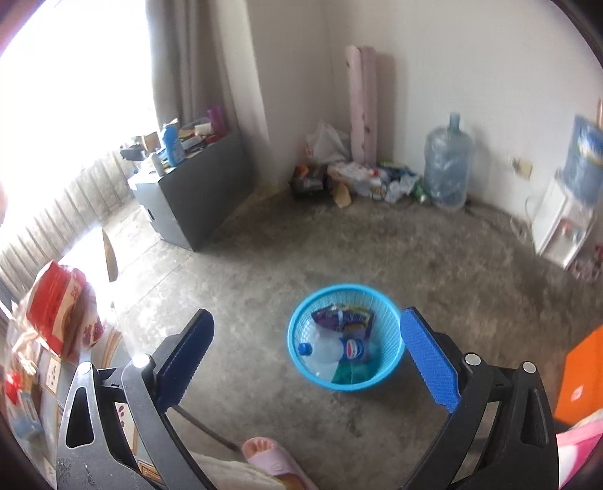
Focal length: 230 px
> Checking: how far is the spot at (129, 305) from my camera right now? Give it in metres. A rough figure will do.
Approximately 0.78 metres.
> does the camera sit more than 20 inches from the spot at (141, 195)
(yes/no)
yes
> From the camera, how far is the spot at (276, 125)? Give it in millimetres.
About 1069 millimetres from the camera.
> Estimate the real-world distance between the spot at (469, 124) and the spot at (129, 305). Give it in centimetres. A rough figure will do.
Approximately 184 centimetres.
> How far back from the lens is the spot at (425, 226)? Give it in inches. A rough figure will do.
Close to 37 inches.
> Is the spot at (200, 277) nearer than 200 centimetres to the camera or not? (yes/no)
yes
